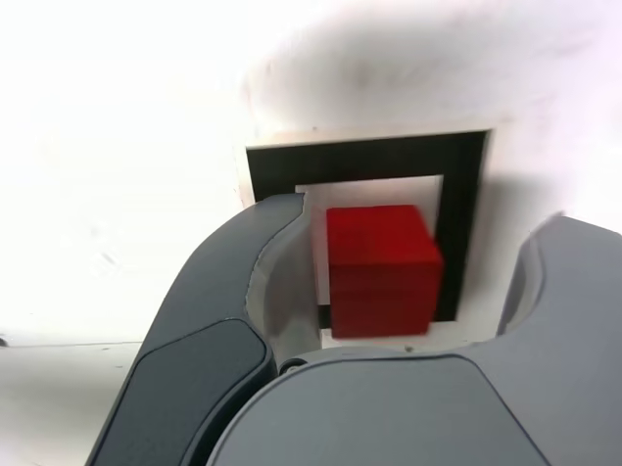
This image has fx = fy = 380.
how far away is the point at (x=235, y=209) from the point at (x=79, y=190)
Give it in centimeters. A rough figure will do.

7 centimetres

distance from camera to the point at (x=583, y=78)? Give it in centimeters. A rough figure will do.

14 centimetres

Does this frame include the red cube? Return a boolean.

True

